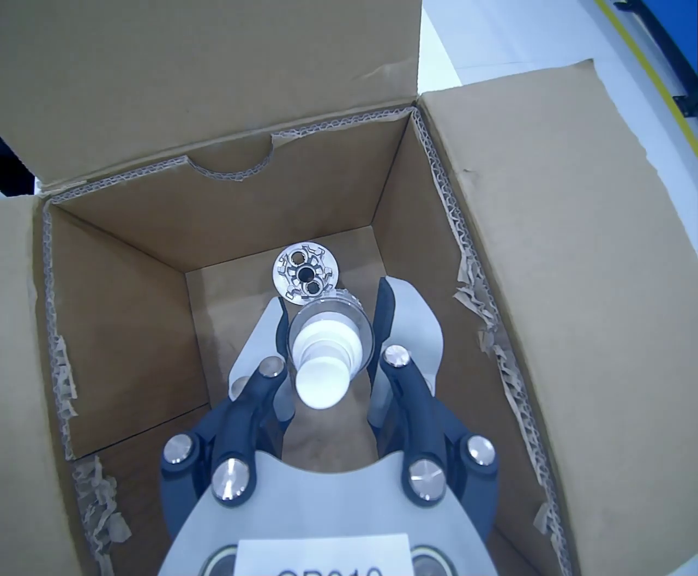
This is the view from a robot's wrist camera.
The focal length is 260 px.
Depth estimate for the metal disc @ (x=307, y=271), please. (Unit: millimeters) About 236 millimeters.
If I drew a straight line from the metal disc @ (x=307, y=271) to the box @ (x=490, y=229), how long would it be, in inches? About 5.9 inches.
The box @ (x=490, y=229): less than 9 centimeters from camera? No.
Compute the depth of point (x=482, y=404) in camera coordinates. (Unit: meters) About 0.158 meters.
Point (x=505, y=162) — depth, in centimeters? About 14.2 centimeters.
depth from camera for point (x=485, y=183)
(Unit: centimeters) About 14.0 centimeters.
